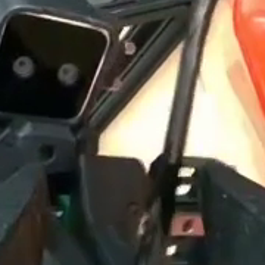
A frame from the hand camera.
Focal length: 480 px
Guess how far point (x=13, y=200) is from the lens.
Around 8.3 cm
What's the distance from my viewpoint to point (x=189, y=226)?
Around 22.1 cm
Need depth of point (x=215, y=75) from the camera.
Around 42.0 cm
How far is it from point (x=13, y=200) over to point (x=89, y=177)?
Around 7.8 cm
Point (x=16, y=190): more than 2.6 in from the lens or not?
Yes
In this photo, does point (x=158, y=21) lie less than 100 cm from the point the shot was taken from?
Yes
